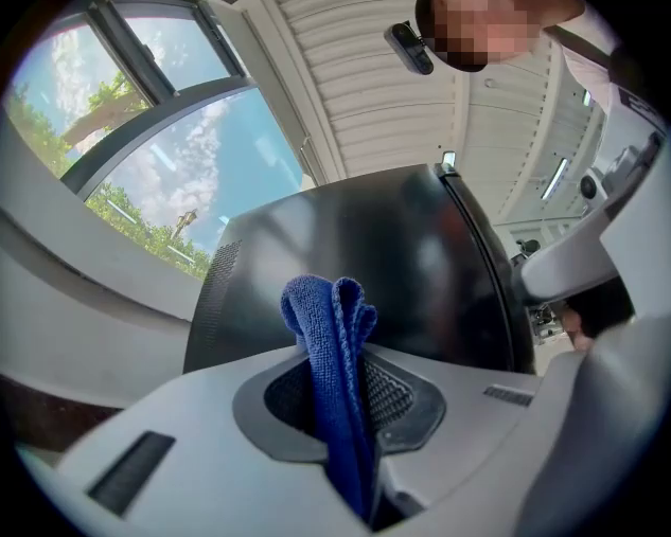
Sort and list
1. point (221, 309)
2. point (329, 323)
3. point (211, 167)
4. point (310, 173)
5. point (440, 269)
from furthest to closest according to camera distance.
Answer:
point (310, 173) → point (211, 167) → point (221, 309) → point (440, 269) → point (329, 323)

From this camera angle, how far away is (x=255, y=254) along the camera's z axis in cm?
19.4

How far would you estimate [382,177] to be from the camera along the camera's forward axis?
18.9cm

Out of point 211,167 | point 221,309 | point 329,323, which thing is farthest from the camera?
point 211,167

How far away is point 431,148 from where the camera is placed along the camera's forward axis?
2002mm

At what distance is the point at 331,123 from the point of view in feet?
5.823

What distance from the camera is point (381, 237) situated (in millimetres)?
151

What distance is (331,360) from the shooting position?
0.076 m

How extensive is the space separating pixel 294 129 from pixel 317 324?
6.518 ft

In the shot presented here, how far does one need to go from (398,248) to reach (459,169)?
3548mm

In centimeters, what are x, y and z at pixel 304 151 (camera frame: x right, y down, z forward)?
(-35.8, -136.8, 160.8)

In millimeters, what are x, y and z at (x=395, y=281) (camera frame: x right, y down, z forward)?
(50, 11, 129)

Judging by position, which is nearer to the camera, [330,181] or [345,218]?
[345,218]

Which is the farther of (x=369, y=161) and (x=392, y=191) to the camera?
(x=369, y=161)

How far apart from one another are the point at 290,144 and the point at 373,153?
1.542 m

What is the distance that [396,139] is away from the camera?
195.3cm

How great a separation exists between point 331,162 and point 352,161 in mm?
498

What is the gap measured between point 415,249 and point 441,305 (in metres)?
0.054

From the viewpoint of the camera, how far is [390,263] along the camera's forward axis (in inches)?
5.39

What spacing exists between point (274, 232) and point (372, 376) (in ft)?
0.635

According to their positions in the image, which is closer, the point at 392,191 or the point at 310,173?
the point at 392,191

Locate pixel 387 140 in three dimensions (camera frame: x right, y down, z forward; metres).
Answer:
(0.794, -1.952, 1.981)

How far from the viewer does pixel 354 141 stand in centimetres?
203.0
